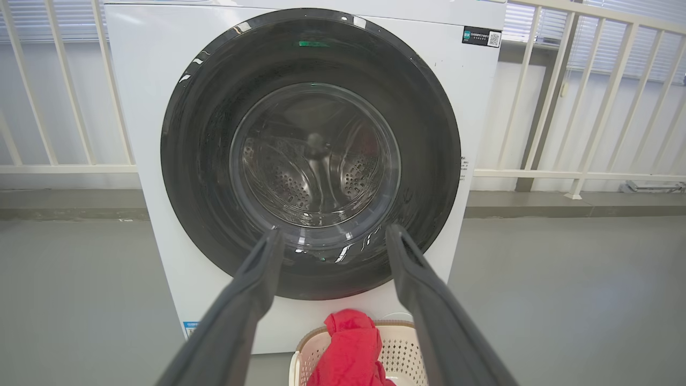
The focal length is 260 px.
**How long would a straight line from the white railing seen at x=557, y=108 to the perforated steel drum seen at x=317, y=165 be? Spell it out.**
One hundred thirty-eight centimetres.

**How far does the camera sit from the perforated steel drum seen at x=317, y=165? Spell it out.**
Forty-five centimetres.

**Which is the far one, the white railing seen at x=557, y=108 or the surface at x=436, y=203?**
The white railing seen at x=557, y=108.

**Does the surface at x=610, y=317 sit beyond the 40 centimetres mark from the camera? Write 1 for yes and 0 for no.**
1

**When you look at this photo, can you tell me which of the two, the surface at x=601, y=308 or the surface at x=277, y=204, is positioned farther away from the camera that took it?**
The surface at x=601, y=308.

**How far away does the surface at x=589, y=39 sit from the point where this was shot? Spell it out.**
One hundred thirteen centimetres.

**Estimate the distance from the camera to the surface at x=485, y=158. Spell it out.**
One hundred thirty-two centimetres.

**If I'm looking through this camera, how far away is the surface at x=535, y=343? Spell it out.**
Sixty-three centimetres.

